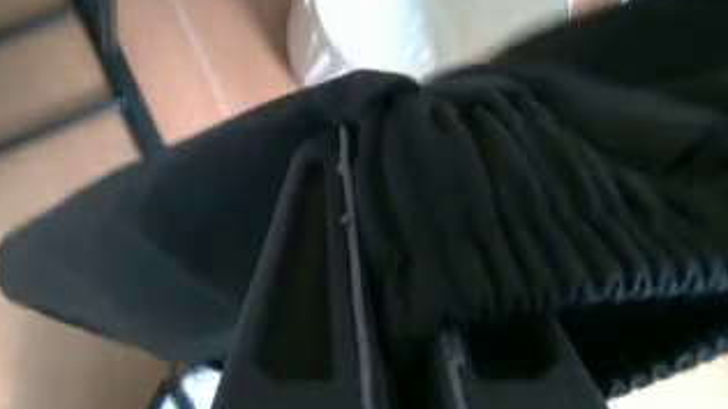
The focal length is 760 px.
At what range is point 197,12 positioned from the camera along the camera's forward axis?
1.23 meters

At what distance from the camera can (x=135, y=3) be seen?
47.19 inches

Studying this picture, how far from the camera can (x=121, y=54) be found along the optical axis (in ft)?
3.78

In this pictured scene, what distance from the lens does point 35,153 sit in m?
1.13

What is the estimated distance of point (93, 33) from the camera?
1.15 m

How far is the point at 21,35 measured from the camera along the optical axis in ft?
3.73

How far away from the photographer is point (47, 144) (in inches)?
44.73

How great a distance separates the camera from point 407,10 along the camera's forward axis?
1.33 metres

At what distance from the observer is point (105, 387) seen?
1131 millimetres
